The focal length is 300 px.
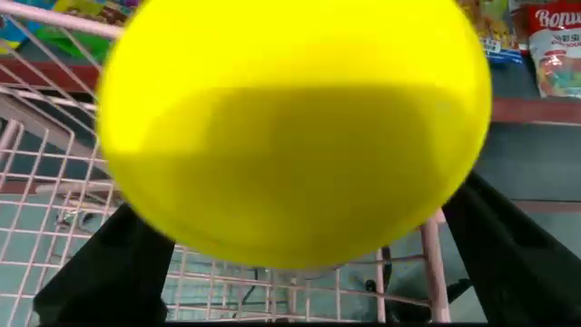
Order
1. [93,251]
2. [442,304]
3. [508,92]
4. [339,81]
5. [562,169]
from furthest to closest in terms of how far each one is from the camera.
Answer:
[562,169] > [508,92] > [442,304] > [93,251] > [339,81]

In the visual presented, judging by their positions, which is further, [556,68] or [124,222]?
[556,68]

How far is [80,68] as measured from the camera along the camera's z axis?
37.1cm

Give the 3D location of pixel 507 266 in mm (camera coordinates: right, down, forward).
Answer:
(58, 26, 80)

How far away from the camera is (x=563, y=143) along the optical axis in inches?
37.48

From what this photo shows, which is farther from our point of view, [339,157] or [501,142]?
[501,142]

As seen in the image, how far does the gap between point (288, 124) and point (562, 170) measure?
3.933 ft

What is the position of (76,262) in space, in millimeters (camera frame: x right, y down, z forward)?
(-54, 23, 74)

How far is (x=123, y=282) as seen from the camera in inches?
2.88

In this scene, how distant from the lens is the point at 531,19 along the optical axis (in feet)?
1.567

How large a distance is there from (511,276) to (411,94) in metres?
0.060

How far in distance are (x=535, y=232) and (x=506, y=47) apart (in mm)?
493

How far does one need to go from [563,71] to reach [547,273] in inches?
22.43

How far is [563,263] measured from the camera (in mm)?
74

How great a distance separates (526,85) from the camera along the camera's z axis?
0.464 metres

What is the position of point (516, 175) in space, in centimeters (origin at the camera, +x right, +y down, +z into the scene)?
(67.8, 1.5, 88.7)

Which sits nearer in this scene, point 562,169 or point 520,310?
point 520,310

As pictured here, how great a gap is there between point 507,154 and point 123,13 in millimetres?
1044

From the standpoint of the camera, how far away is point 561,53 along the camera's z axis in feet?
1.529

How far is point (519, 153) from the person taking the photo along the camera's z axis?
2.996 ft

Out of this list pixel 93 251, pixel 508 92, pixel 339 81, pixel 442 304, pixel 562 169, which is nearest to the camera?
pixel 339 81

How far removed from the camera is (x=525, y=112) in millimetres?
475
